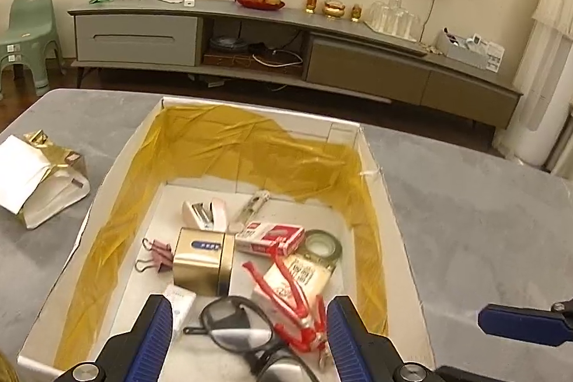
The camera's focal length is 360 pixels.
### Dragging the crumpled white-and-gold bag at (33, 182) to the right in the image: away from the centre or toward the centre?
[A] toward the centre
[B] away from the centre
[A]

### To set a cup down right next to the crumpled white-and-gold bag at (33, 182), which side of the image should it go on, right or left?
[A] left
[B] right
[A]

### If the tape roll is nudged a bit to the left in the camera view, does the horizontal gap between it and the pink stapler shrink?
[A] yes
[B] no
[A]

